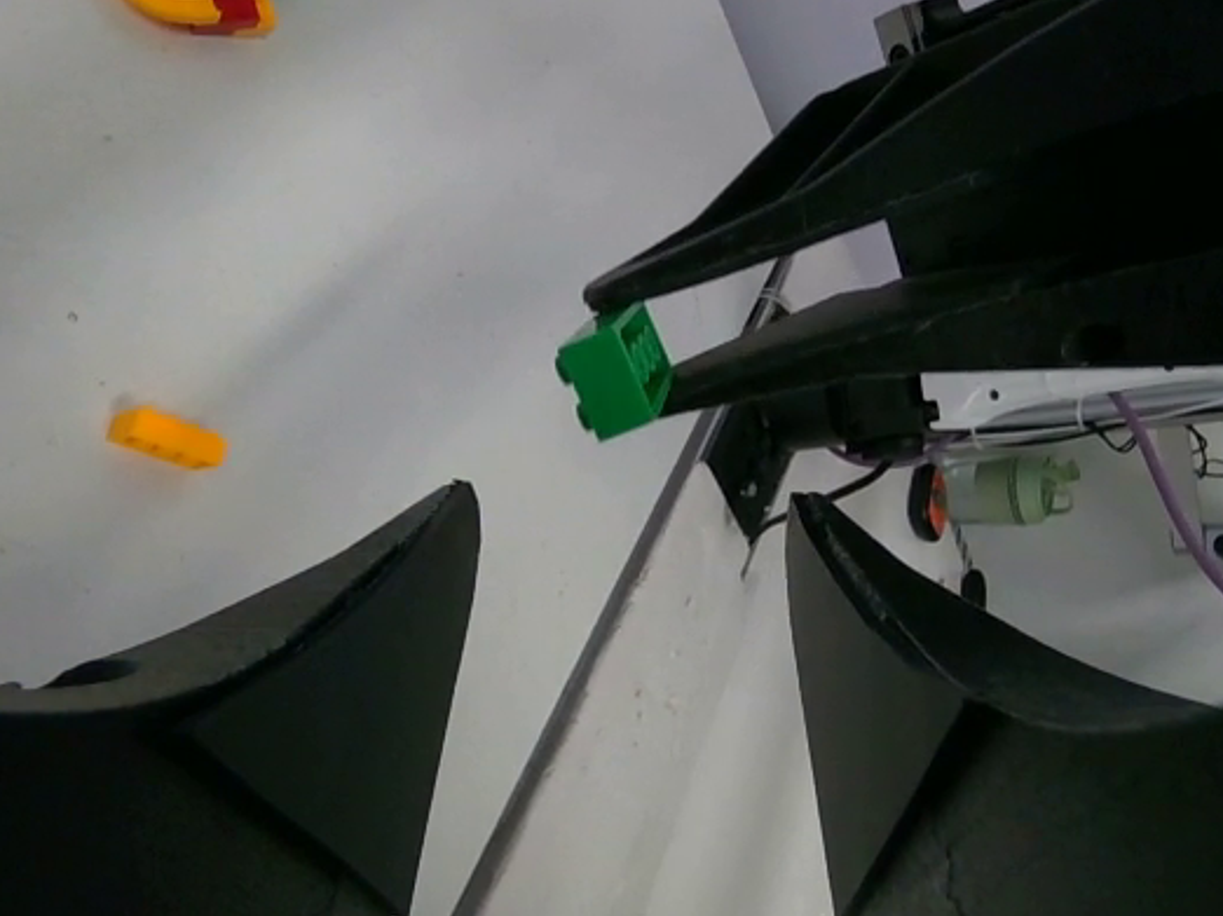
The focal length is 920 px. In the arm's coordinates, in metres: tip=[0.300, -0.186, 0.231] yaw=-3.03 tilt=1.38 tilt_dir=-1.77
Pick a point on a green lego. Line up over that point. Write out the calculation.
Green lego: pixel (612, 361)
Going straight down, the gripper lands at: (11, 586)
Gap right in the picture ≈ -0.008 m (measured in the arm's xy plane; from this camera angle, the point appears right of the landing spot)
Gap up in the picture ≈ 0.022 m
Picture right, in the arm's axes = (cos(yaw), sin(yaw)) = (cos(-3.03), sin(-3.03)) = (-0.994, -0.111)
Picture up, in the arm's axes = (-sin(yaw), cos(yaw)) = (0.111, -0.994)
Move = gap right × picture right + gap up × picture up = -0.008 × (-0.994, -0.111) + 0.022 × (0.111, -0.994) = (0.010, -0.021) m
New position = tip + move = (0.300, -0.186) + (0.010, -0.021) = (0.310, -0.207) m
Length of the move = √(0.010² + (-0.021)²) = 0.023 m
Lined up before moving (within 0.02 m)? 0.023 ≥ 0.02, so no
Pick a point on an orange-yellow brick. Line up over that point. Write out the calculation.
Orange-yellow brick: pixel (148, 432)
Going straight down, the gripper lands at: (11, 586)
Gap right in the picture ≈ 0.025 m
Gap up in the picture ≈ 0.052 m
Picture right, in the arm's axes = (cos(yaw), sin(yaw)) = (cos(-3.03), sin(-3.03)) = (-0.994, -0.111)
Picture up, in the arm's axes = (-sin(yaw), cos(yaw)) = (0.111, -0.994)
Move = gap right × picture right + gap up × picture up = 0.025 × (-0.994, -0.111) + 0.052 × (0.111, -0.994) = (-0.019, -0.054) m
New position = tip + move = (0.300, -0.186) + (-0.019, -0.054) = (0.281, -0.240) m
Length of the move = √((-0.019)² + (-0.054)²) = 0.057 m
Lined up before moving (within 0.02 m)? 0.057 ≥ 0.02, so no
